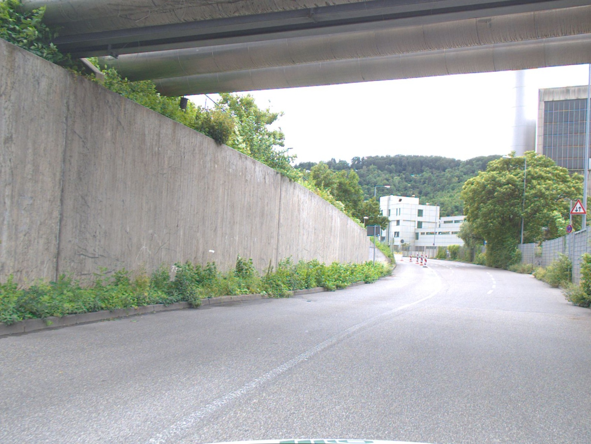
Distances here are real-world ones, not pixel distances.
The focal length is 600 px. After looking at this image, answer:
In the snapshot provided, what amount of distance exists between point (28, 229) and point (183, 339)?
388 centimetres

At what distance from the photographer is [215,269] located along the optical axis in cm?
1462

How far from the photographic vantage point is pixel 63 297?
944 centimetres

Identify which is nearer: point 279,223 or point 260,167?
point 260,167

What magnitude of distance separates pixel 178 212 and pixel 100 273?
2.92 m

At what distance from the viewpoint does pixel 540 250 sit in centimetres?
5257

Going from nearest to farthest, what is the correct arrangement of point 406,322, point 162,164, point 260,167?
point 406,322
point 162,164
point 260,167

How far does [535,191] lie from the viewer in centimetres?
6106

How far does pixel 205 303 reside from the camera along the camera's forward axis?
491 inches

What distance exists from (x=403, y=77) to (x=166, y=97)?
685cm

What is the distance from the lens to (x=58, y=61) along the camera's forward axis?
11449 millimetres

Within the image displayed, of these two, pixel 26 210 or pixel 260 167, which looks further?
pixel 260 167

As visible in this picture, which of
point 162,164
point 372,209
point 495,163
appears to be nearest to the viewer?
point 162,164

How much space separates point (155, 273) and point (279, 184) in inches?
293

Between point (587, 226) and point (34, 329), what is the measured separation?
22.7m

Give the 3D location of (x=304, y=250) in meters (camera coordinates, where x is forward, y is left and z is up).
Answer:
(22.99, -0.35, -1.05)

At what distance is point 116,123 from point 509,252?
57767 millimetres

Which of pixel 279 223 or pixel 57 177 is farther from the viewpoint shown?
pixel 279 223

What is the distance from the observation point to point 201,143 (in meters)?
15.1

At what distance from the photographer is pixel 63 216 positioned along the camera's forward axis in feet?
35.9

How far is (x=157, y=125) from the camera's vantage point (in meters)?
13.4

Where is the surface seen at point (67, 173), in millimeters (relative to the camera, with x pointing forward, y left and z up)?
(10867, 4163, 844)

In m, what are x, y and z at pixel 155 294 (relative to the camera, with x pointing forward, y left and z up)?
(11.68, 2.75, -1.35)
